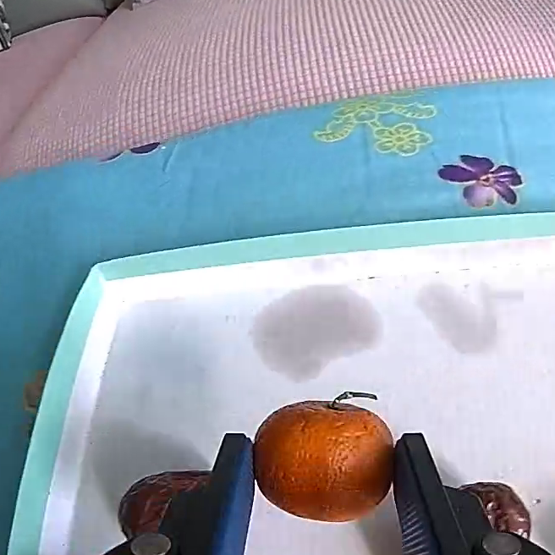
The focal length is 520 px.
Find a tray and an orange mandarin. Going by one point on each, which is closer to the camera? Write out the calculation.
Tray: pixel (491, 242), depth ≈ 23.5 cm
Orange mandarin: pixel (323, 459), depth ≈ 11.5 cm
Compare the depths: 11.5 < 23.5
Answer: orange mandarin
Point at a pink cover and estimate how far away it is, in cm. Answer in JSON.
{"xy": [321, 30], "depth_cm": 42.6}
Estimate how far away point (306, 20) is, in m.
0.441
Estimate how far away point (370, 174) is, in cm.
30.1
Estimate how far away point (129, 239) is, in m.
0.310
